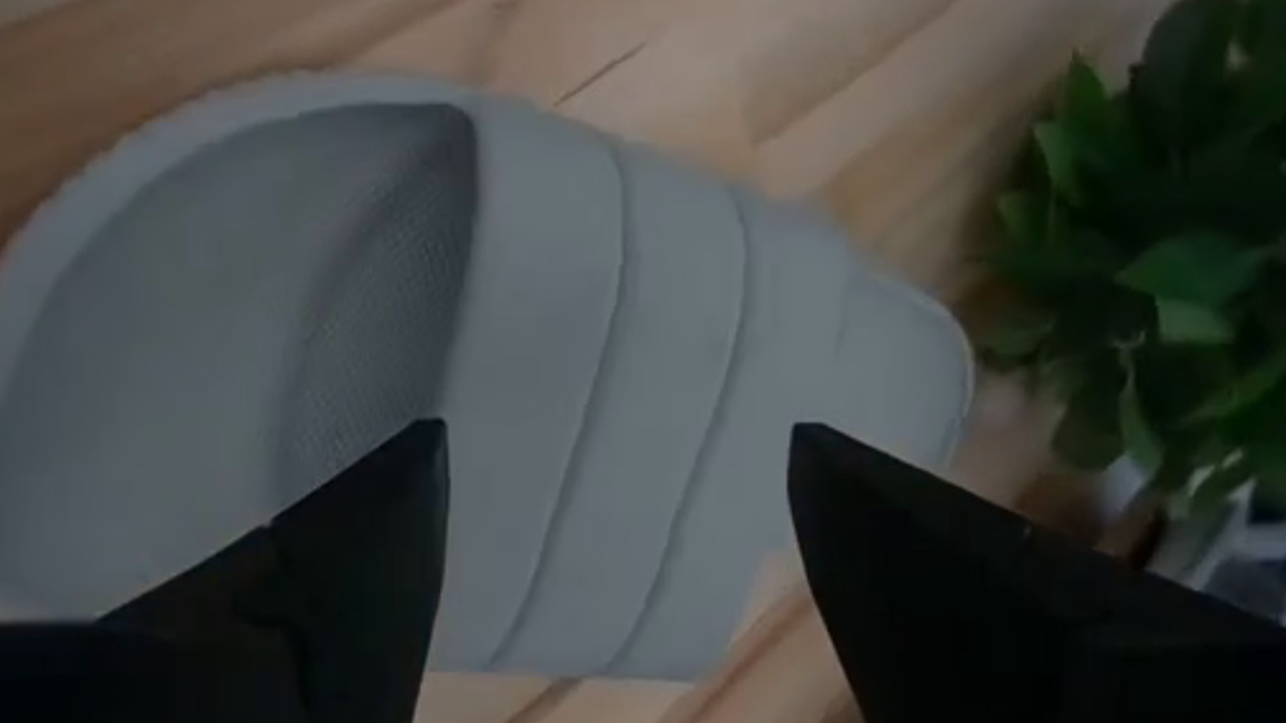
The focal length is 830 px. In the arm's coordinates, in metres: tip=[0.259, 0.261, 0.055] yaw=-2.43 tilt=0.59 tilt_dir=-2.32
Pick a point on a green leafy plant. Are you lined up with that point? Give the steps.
Green leafy plant: pixel (1193, 240)
Spot straight below the gripper: (563, 432)
Gap right in the image ≈ 0.212 m
Gap up in the image ≈ 0.006 m
Image right, in the arm's axes = (cos(yaw), sin(yaw)) = (cos(-2.43), sin(-2.43)) = (-0.757, -0.653)
Image up, in the arm's axes = (-sin(yaw), cos(yaw)) = (0.653, -0.757)
Move = gap right * image right + gap up * image up = 0.212 * (-0.757, -0.653) + 0.006 * (0.653, -0.757) = (-0.157, -0.143) m
Target = tip + move = (0.259, 0.261) + (-0.157, -0.143) = (0.102, 0.118) m
Length of the move = sqrt((-0.157)^2 + (-0.143)^2) = 0.212 m
Lined up (within 0.02 m)? 0.212 >= 0.02, so no
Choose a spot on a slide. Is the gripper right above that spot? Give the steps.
Slide: pixel (469, 342)
Spot straight below the gripper: (563, 432)
Gap right in the image ≈ -0.013 m
Gap up in the image ≈ 0.016 m
Image right, in the arm's axes = (cos(yaw), sin(yaw)) = (cos(-2.43), sin(-2.43)) = (-0.757, -0.653)
Image up, in the arm's axes = (-sin(yaw), cos(yaw)) = (0.653, -0.757)
Move = gap right * image right + gap up * image up = -0.013 * (-0.757, -0.653) + 0.016 * (0.653, -0.757) = (0.020, -0.004) m
Target = tip + move = (0.259, 0.261) + (0.020, -0.004) = (0.279, 0.257) m
Length of the move = sqrt(0.020^2 + (-0.004)^2) = 0.02040 m
Lined up (within 0.02 m)? 0.02040 >= 0.02, so no
